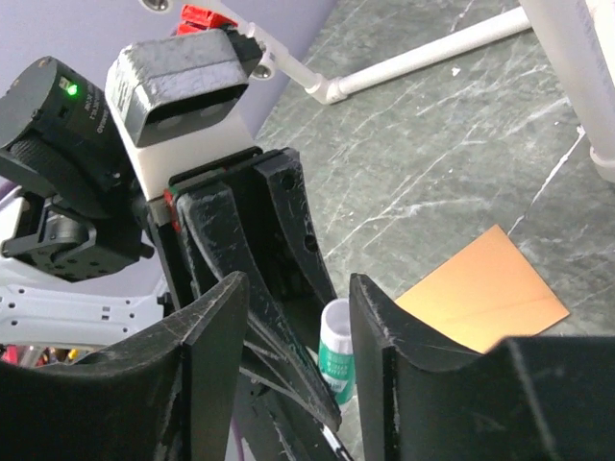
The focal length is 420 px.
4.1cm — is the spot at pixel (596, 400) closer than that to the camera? yep
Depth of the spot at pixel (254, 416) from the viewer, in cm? Estimated at 57.2cm.
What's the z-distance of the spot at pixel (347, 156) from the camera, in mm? Depth: 604mm.
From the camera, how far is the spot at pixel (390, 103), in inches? It's about 22.6in away.
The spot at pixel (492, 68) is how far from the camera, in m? About 0.480m from the camera.
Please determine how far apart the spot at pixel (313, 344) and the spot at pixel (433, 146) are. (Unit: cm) roughly 36.7cm
